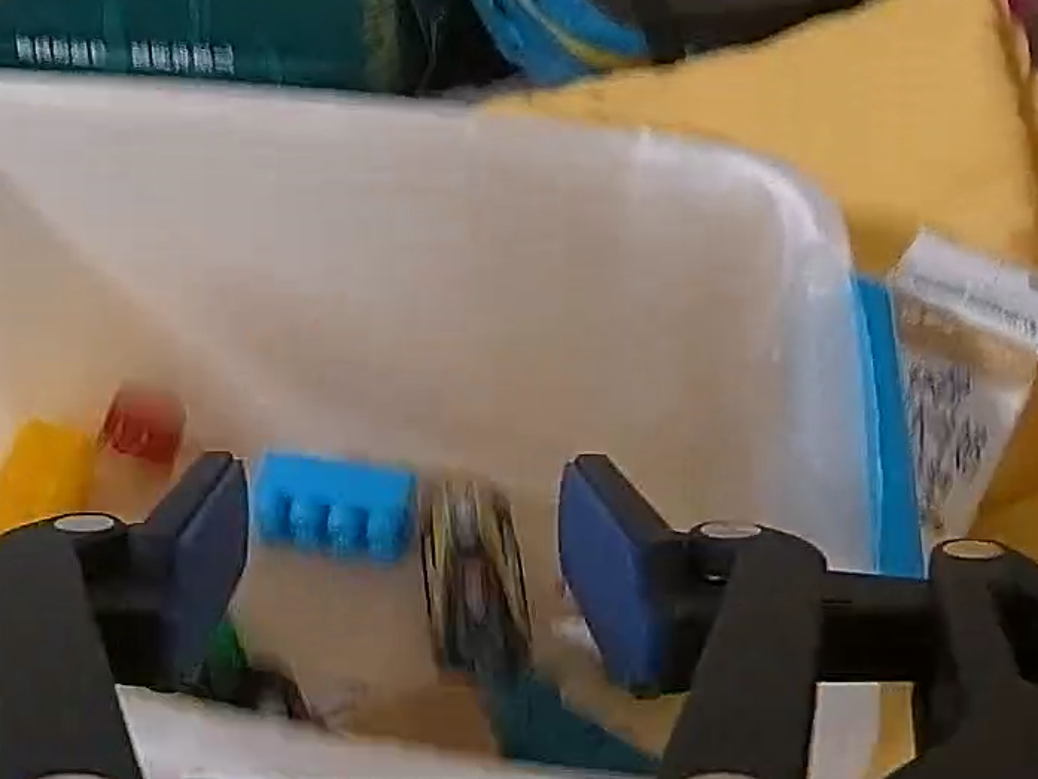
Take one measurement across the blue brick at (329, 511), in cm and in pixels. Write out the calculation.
Actual span ≈ 3.0 cm
Opposite edges: (323, 555), (338, 461)
Apparent span = √((338 - 323)² + (555 - 461)²) = 95 px
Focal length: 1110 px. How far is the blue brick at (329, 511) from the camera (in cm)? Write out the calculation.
Distance = focal length × actual span / apparent span = 1110 × 3.0 / 95 = 35.1 cm
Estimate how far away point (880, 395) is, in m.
0.200
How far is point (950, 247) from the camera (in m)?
0.280
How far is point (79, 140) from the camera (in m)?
0.311
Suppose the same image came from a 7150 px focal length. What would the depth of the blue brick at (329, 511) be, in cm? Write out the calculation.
Distance = focal length × actual span / apparent span = 7150 × 3.0 / 95 = 225.8 cm
